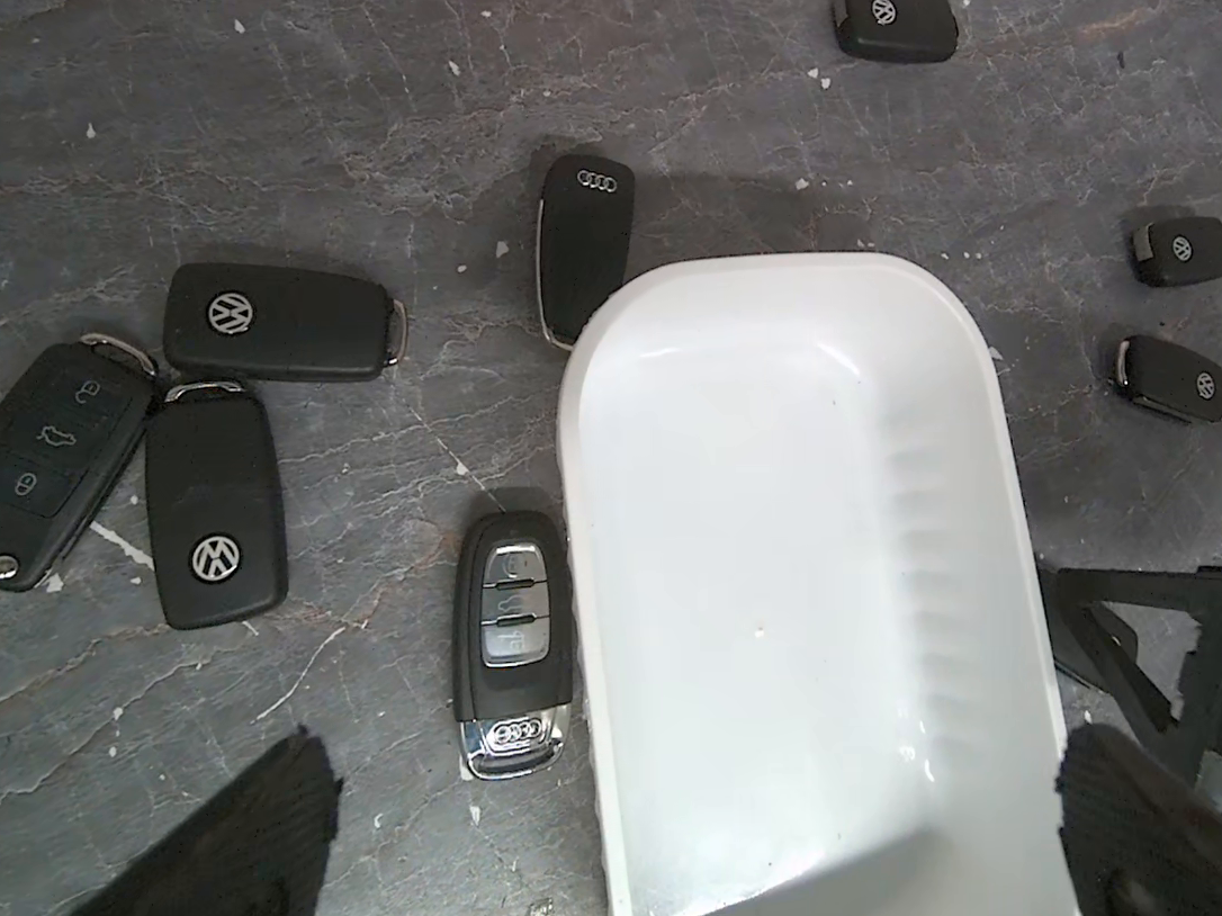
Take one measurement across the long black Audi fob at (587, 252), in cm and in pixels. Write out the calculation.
True size ≈ 3.3 cm
Endpoints: (537, 248), (626, 256)
Size in the image = √((626 - 537)² + (256 - 248)²) = 89 px
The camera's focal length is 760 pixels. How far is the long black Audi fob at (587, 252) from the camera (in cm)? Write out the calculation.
Depth = focal length × true size / size in the image = 760 × 3.3 / 89 = 28.2 cm
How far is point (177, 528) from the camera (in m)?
0.23
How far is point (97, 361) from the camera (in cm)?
22.6
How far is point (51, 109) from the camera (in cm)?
24.5
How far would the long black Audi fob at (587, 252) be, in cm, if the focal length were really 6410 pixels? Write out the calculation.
Depth = focal length × true size / size in the image = 6410 × 3.3 / 89 = 237.7 cm
